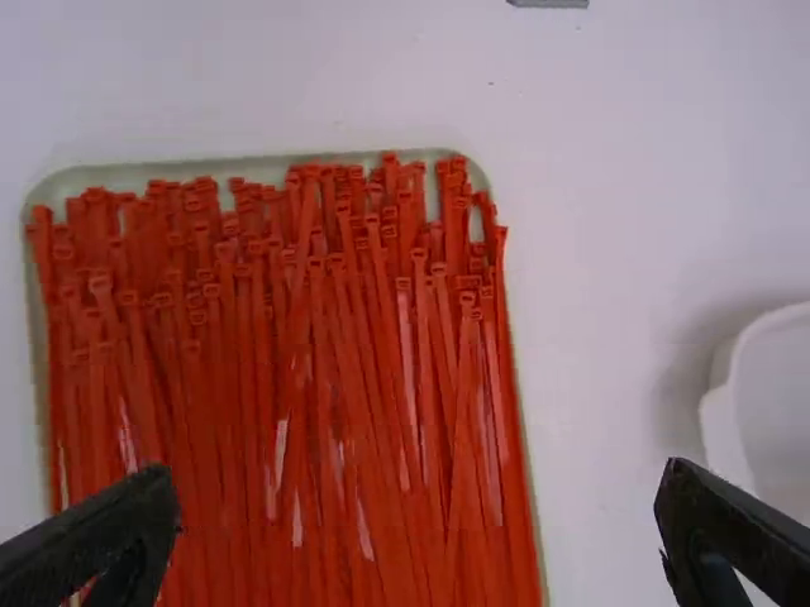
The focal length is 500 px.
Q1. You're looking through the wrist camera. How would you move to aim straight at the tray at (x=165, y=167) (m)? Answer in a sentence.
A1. Shift 0.142 m to the left and 0.022 m up.

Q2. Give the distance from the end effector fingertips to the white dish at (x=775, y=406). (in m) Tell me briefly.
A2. About 0.371 m straight-line.

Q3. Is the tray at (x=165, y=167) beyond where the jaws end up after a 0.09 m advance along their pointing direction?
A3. Yes.

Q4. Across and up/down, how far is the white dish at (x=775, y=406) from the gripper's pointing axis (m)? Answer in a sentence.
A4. Aligning the claw with the white dish at (x=775, y=406) in the gripper's frame takes 0.261 m to the right and 0.148 m down.

